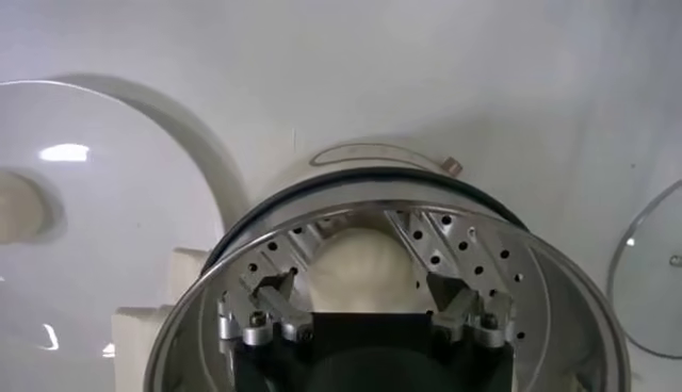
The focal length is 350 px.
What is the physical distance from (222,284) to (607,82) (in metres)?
0.44

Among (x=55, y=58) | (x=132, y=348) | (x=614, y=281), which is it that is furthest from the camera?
(x=614, y=281)

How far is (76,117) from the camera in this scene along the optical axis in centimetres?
34.7

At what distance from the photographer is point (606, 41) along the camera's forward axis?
0.37 m

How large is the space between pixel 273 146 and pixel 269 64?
0.08 metres

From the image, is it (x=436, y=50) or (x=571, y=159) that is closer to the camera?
(x=436, y=50)

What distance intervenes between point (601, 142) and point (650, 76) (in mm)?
81

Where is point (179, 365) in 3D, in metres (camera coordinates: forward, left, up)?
(0.265, 0.125, -0.125)

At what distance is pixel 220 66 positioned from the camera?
35.1cm

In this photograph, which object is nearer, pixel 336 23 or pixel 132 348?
pixel 132 348

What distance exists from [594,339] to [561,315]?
1.73 inches

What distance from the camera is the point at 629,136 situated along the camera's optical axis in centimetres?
40.2

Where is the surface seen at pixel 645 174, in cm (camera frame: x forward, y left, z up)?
(41.6, -35.7, 3.1)

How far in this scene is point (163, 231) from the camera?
0.39 meters

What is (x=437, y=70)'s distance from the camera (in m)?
0.37

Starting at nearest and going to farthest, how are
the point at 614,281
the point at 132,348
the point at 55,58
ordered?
the point at 132,348, the point at 55,58, the point at 614,281

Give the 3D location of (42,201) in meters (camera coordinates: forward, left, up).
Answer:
(0.378, 0.327, -0.002)

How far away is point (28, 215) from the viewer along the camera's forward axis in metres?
0.37

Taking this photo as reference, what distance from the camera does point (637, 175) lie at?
0.42m

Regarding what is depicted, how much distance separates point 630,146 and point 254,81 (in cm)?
42.9

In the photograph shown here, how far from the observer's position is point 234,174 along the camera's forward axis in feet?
1.26

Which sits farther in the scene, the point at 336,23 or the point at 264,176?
the point at 264,176

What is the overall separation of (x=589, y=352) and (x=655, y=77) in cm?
32.8
